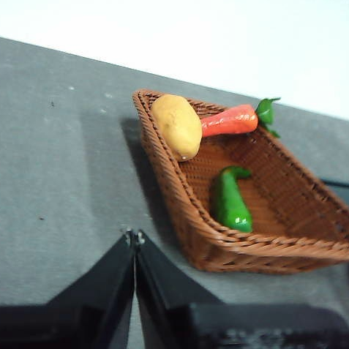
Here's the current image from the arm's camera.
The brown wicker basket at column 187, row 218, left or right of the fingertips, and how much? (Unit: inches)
About 1.6 in to the right, I think.

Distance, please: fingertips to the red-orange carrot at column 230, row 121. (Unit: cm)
Something like 36.1 cm.

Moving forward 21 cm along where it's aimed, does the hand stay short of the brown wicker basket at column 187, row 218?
No

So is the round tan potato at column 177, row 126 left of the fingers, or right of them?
The answer is right.

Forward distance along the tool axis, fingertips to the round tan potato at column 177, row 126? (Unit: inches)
Roughly 10.5 in.

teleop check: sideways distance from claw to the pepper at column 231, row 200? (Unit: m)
Should be 0.095 m to the right.

